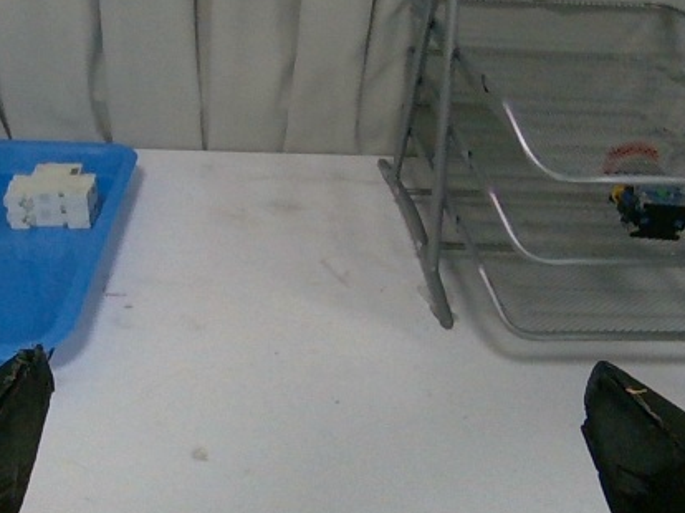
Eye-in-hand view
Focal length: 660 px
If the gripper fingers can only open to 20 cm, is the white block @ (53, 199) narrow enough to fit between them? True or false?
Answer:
True
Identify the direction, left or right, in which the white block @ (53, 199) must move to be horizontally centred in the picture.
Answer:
Right
